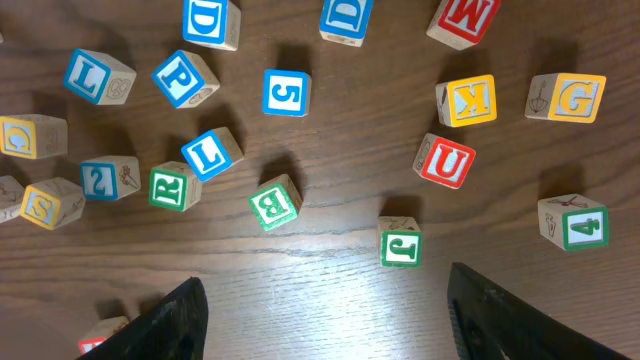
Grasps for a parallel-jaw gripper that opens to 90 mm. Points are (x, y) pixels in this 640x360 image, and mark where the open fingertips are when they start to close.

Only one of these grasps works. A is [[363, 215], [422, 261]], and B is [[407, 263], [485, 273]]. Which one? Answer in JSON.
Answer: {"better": "A", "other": "finger_hits_object"}

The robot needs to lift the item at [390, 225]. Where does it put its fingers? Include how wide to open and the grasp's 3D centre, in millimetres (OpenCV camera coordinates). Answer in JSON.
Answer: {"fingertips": [[365, 236], [428, 237]], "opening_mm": 51, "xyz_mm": [66, 48, 267]}

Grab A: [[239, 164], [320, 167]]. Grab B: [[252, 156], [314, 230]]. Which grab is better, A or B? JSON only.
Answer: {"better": "B", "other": "slips"}

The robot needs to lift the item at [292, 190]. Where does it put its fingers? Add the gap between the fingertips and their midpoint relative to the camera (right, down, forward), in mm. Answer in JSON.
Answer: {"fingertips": [[240, 195], [318, 201]], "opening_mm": 66, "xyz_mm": [-31, 16, 268]}

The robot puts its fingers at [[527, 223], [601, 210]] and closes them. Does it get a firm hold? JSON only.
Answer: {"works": true}

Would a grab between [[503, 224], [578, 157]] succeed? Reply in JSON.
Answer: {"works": false, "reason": "slips"}

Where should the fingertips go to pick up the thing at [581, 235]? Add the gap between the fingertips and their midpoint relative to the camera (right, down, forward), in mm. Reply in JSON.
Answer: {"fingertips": [[528, 249], [606, 186]], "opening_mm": 72, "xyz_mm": [195, 32, 252]}

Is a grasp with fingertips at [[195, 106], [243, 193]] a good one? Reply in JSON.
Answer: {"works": false, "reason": "blocked"}

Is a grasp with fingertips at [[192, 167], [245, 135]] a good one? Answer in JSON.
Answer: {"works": false, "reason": "blocked"}

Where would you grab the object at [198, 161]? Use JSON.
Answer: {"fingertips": [[204, 116], [234, 184]]}

